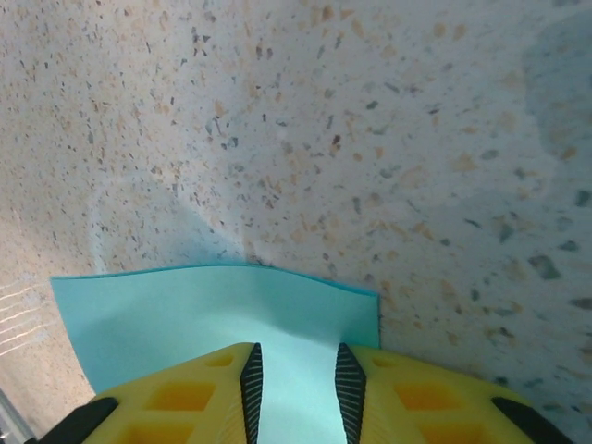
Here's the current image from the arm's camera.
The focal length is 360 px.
> Tool tip moves 90 mm along its heading. Still short of the paper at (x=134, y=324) afterwards? Format: JSON
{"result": false}
> Do you need to move left to be aligned with the paper? Format: JSON
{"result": true}
